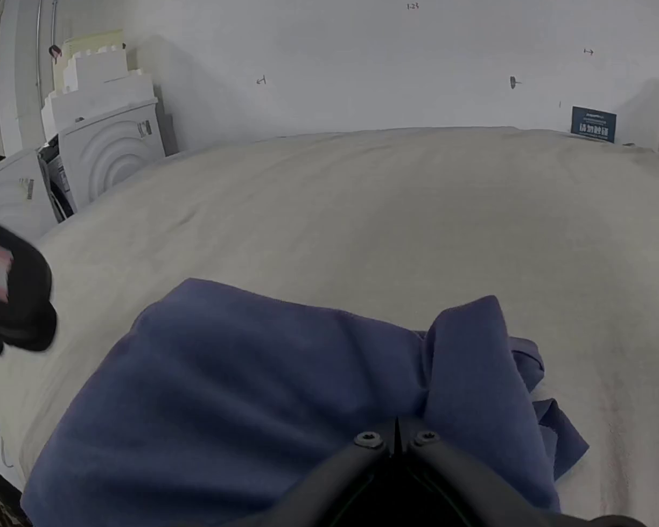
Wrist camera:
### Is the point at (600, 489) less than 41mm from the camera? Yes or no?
no

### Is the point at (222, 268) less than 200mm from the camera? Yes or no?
no

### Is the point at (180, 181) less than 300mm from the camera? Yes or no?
no

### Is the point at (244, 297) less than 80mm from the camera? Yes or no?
no

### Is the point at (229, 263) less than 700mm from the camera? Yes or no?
yes

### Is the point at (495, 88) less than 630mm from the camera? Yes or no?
no

